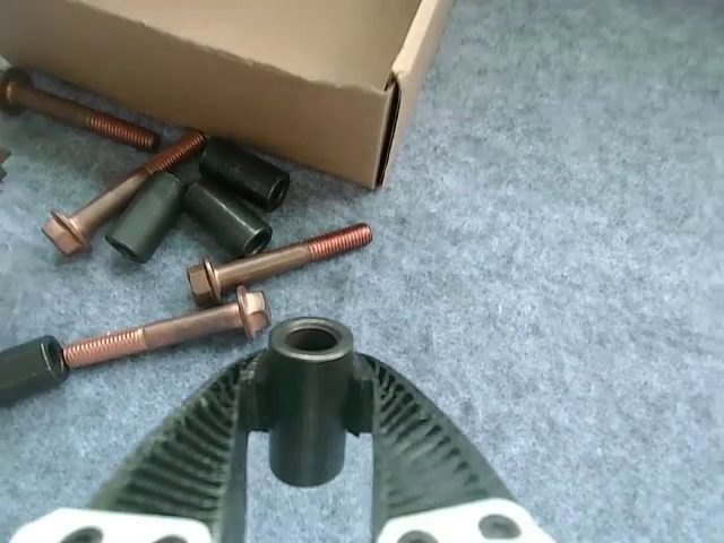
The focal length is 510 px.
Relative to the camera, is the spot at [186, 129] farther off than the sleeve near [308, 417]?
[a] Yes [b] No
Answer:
a
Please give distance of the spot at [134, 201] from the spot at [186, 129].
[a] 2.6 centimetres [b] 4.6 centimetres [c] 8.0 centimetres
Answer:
b
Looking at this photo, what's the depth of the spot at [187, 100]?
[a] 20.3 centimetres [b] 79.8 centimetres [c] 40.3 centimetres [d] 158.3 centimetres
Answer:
a
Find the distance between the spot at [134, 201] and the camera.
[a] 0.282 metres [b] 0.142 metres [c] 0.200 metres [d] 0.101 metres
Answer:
c
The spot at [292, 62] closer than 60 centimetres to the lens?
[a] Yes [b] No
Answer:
a
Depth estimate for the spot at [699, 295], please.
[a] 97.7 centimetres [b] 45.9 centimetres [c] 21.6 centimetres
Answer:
c
